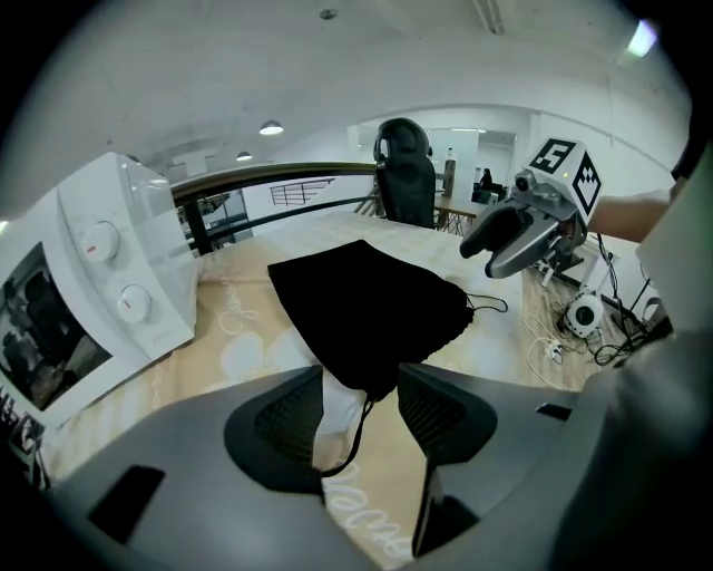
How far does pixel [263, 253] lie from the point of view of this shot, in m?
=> Its depth is about 0.421 metres.
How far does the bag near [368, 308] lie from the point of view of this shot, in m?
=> Its depth is about 0.219 metres.
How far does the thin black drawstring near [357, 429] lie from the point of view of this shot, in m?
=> Its depth is about 0.111 metres.
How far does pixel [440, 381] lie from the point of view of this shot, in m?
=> Its depth is about 0.064 metres.
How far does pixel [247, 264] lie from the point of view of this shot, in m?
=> Its depth is about 0.369 metres.
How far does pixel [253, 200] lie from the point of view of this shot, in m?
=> Its depth is about 5.455 metres.
